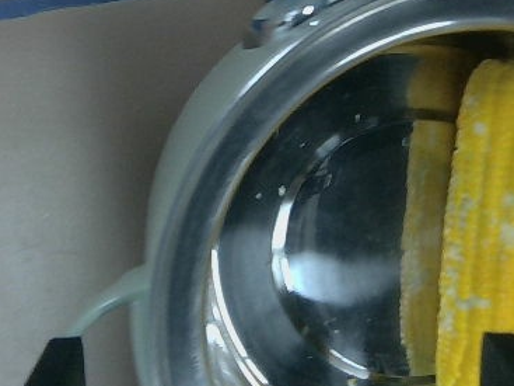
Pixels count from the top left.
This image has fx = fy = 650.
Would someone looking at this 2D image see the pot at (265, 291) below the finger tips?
no

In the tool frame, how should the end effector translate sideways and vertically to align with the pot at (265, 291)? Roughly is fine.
right: 1 cm; down: 4 cm

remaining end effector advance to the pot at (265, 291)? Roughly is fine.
14 cm

